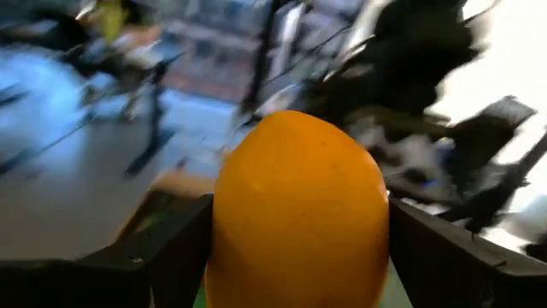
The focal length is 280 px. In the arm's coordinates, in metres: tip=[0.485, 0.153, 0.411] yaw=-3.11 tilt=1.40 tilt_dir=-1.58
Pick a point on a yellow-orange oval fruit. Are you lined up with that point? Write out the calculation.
Yellow-orange oval fruit: pixel (301, 219)
Going straight down, the gripper lands at: (301, 204)
Offset right in the picture ≈ -0.006 m
Offset up in the picture ≈ -0.024 m
Picture right, in the arm's axes = (cos(yaw), sin(yaw)) = (cos(-3.11), sin(-3.11)) = (-1.000, -0.032)
Picture up, in the arm's axes = (-sin(yaw), cos(yaw)) = (0.032, -1.000)
Move = offset right × picture right + offset up × picture up = -0.006 × (-1.000, -0.032) + (-0.024) × (0.032, -1.000) = (0.005, 0.024) m
New position = tip + move = (0.485, 0.153) + (0.005, 0.024) = (0.490, 0.177) m
Distance to move = √(0.005² + 0.024²) = 0.025 m
Lined up (within 0.02 m)? 0.025 ≥ 0.02, so no
